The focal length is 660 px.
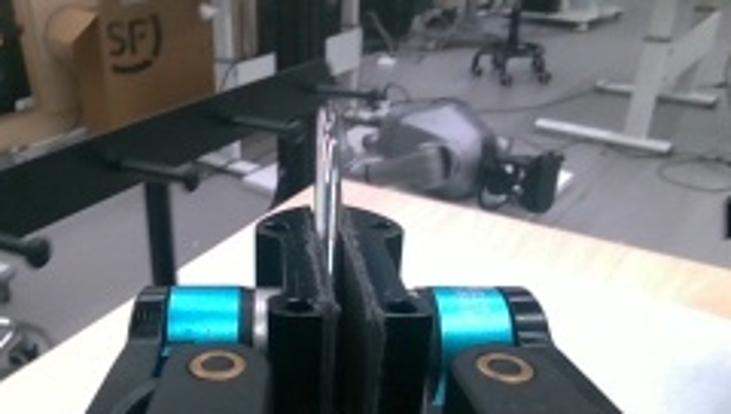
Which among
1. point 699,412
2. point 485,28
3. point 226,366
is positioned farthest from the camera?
point 485,28

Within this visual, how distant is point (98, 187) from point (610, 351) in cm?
35.2

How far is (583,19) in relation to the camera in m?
4.427

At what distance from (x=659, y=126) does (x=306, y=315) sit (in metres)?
3.039

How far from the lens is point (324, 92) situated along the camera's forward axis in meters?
0.345

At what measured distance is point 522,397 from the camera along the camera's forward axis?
2.78 inches

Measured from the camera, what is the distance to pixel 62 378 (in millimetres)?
409

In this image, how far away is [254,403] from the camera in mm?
66

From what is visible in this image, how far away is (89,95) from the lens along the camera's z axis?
8.185 ft

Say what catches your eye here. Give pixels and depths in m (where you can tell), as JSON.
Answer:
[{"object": "thin metal key ring", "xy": [327, 175]}, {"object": "black rack bar", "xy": [77, 181], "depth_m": 0.223}]

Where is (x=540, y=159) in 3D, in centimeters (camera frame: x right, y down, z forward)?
(47.7, -12.7, 195.4)

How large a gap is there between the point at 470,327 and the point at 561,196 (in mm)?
2224

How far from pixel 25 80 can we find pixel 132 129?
257.6 centimetres

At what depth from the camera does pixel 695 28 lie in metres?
2.764

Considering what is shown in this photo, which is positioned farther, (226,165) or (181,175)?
(226,165)

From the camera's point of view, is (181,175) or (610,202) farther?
(610,202)

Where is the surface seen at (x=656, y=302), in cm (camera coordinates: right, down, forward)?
(20.7, 7.1, 50.9)

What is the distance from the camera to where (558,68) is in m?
3.703
